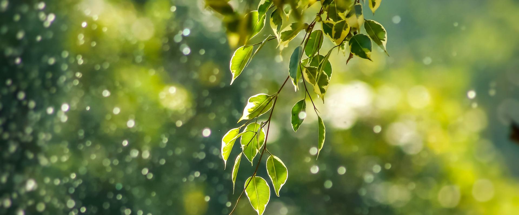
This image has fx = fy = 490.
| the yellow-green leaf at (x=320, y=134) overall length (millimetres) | 49 |
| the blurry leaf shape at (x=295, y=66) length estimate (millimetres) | 49 |
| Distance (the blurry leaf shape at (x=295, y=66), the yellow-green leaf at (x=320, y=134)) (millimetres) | 106 |
